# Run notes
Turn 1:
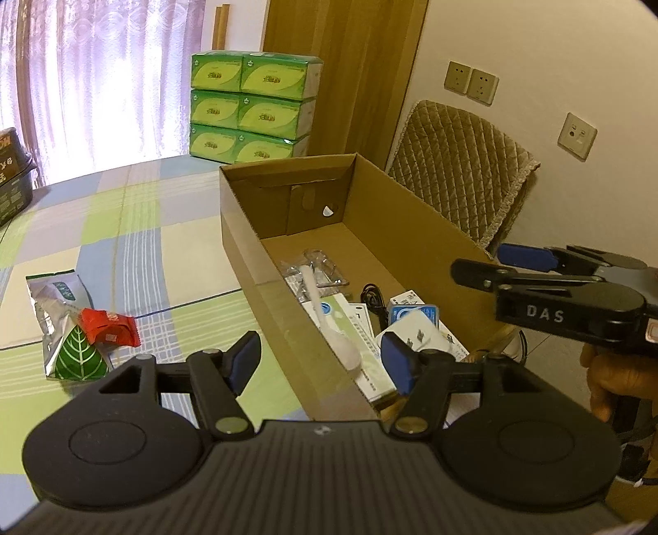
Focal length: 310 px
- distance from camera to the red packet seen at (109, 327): 27.0 centimeters
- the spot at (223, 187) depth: 34.9 centimeters
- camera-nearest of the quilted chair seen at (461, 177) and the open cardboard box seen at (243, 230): The open cardboard box
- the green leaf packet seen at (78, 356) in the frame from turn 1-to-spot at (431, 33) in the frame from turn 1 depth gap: 47.8 centimeters
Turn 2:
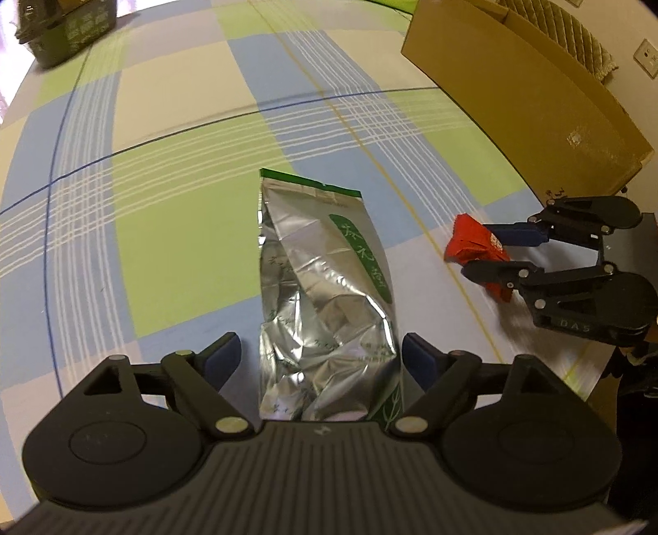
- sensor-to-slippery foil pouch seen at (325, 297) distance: 13.1 centimeters
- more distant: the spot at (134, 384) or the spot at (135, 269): The spot at (135, 269)
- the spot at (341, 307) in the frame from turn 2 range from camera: 12.9 centimeters
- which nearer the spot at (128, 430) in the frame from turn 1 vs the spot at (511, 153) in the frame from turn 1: The spot at (128, 430) in the frame from turn 1
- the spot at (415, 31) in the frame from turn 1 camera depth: 72.4 centimeters
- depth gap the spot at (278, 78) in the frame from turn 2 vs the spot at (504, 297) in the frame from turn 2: 8.3 centimeters
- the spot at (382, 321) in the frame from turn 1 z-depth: 35.5 centimeters
